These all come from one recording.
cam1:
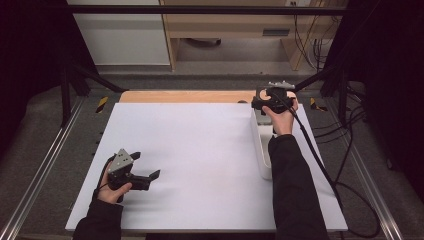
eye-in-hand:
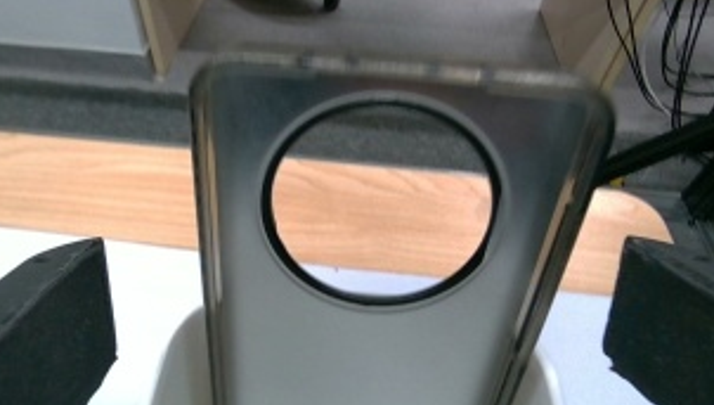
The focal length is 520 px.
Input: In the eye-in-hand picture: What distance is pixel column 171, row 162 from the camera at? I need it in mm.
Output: 332
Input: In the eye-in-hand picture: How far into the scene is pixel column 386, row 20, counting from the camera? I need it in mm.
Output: 1676
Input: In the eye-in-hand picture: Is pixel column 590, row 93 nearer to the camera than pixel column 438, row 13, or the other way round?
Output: pixel column 590, row 93
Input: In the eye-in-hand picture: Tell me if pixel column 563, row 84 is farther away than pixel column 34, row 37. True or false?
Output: False
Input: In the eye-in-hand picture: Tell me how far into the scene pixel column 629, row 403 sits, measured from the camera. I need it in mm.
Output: 223
